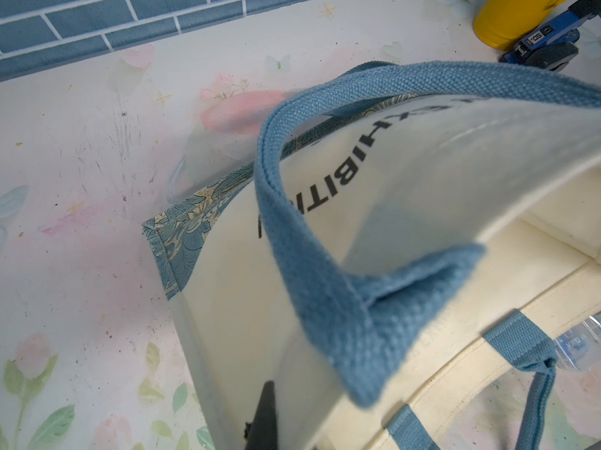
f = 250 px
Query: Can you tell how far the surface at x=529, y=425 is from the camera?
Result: That's 0.284 m.
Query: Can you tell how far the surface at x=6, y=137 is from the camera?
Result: That's 0.341 m.
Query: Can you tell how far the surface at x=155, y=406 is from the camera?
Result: That's 0.254 m.
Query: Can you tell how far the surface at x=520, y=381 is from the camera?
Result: That's 0.309 m.
